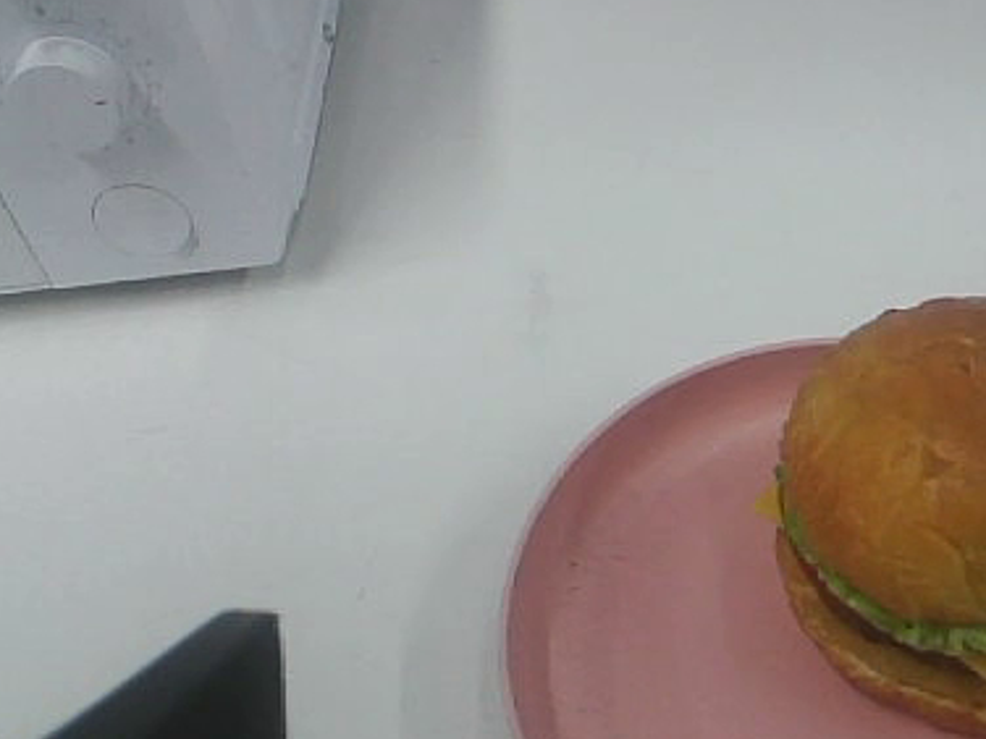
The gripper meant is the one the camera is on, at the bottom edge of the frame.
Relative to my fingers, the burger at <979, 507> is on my right.
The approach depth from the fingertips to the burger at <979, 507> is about 18 cm.
